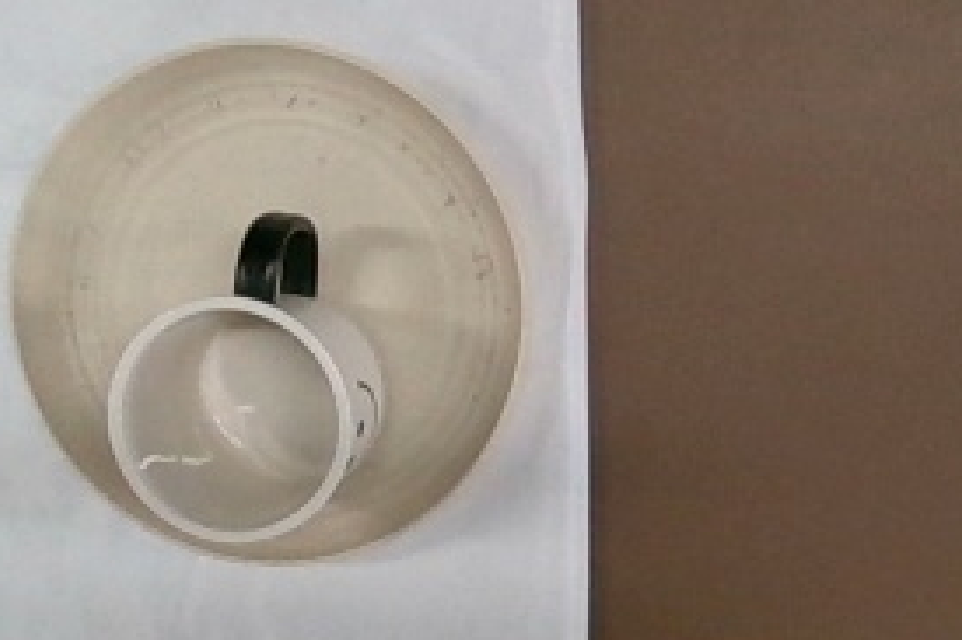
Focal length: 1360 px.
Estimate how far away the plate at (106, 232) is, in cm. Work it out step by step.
Actual size ≈ 22.9 cm
Edges: (82, 117), (453, 488)
Size in pixels = √((453 - 82)² + (488 - 117)²) = 525 px
Distance = focal length × actual size / size in pixels = 1360 × 22.9 / 525 = 59.3 cm
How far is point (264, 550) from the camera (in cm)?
61.0
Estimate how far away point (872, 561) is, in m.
0.61
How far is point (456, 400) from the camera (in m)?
0.60
